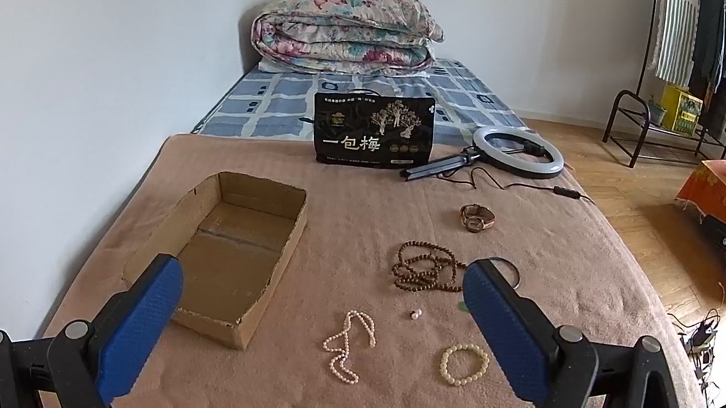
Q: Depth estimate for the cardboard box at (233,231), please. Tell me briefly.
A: The cardboard box at (233,231) sits 20.1 inches from the camera.
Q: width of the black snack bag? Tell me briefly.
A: The black snack bag measures 5.8 inches across.
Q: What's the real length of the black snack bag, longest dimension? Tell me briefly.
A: From one end to the other, the black snack bag is roughly 9.3 inches.
